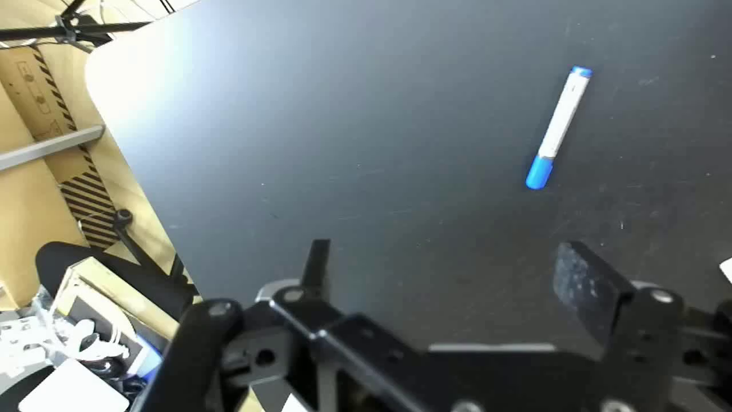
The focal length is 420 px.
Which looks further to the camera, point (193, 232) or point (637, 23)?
point (193, 232)

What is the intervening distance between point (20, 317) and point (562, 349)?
1.488m

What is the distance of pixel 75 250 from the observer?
4.012 ft

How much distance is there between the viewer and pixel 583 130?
17.32 inches

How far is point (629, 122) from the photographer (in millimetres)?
425

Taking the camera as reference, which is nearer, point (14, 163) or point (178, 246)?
point (178, 246)

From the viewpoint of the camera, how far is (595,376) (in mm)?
77

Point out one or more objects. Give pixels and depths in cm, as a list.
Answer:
- marker (562,122): 43.0 cm

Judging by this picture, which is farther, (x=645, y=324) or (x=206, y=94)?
(x=206, y=94)

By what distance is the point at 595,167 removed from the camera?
1.492 ft

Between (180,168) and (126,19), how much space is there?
3.811 feet

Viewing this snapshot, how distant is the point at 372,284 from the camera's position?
59.9 cm

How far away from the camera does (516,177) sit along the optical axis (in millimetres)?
479

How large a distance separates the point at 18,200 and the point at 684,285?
5.639 ft

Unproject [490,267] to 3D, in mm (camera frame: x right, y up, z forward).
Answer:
(158, -77, 542)

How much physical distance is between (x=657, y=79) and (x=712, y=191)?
13.9cm

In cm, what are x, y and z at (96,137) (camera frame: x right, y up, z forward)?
(-101.4, 26.5, 157.0)

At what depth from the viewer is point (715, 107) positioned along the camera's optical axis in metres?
0.402
